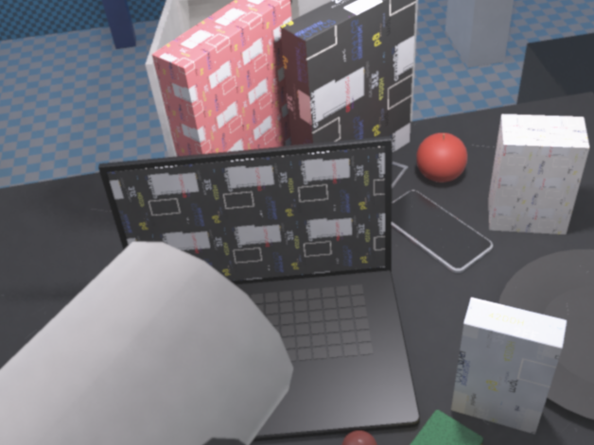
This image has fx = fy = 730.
### How much further from the lens than the box at pixel (506,364) is the phone at pixel (438,231) (millimetres)? Return JSON.
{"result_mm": 288}

### How much distance separates the camera from the laptop at pixel (292,265) (millimetres)? Return JSON.
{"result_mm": 979}

### The spot at pixel (162,147) — depth (millimetres)? Return JSON.
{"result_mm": 2573}

### Could you tell me how far apart the spot at pixel (302,343) and the laptop at pixel (292,265) really are (millimetres)? Return JSON.
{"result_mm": 112}

### Need the closer of the spot at pixel (239,92) and the spot at pixel (429,124) to the camera. Return JSON.
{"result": "spot at pixel (239,92)"}

### I want to know how far the box at pixel (506,364) is from the phone at pixel (438,231). Measure in millimetres. Return JSON.
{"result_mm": 317}

### Looking at this photo, is the spot at pixel (200,166) or the spot at pixel (393,108) farther from where the picture was taken? Return JSON.
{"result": "spot at pixel (393,108)"}

### Check: the spot at pixel (264,134) nearer than 2000mm to camera? Return JSON.
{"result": true}

